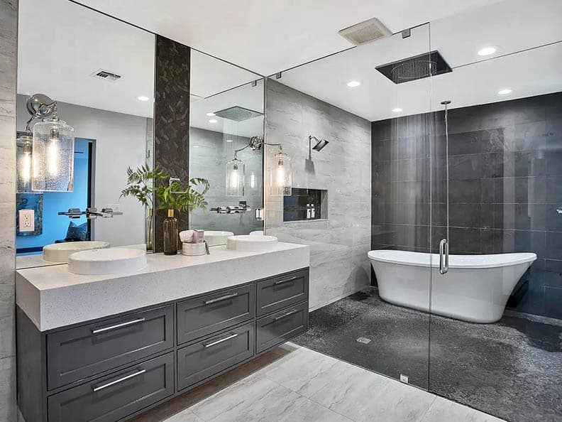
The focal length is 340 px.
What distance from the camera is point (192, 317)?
7.08 ft

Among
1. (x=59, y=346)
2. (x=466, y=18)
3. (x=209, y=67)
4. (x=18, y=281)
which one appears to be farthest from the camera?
(x=209, y=67)

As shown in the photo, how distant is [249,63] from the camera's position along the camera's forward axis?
315 cm

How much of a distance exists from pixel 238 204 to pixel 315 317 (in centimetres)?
135

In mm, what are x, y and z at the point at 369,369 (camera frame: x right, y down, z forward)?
(721, 1294, 2755)

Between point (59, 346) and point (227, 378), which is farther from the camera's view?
point (227, 378)

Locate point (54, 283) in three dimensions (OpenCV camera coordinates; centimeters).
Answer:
(-113, 36, 167)

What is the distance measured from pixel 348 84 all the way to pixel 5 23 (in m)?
2.54

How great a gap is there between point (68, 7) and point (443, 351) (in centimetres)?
348

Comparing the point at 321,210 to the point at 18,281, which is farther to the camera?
the point at 321,210

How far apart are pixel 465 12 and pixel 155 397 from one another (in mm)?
3129

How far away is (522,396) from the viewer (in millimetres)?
2145

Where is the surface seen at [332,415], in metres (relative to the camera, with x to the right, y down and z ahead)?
(0.33, 1.31, 2.16)

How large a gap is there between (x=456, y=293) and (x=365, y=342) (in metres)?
0.87

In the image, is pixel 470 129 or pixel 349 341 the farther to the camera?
pixel 349 341

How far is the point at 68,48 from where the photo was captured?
7.22 feet

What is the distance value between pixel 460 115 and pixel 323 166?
1282mm

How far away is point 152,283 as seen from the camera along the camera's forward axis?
196cm

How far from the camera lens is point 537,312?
7.30 feet

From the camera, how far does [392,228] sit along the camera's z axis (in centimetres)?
281

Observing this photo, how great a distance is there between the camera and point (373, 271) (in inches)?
117

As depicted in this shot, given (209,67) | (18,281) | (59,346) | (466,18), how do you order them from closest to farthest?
1. (59,346)
2. (18,281)
3. (466,18)
4. (209,67)

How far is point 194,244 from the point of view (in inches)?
98.6
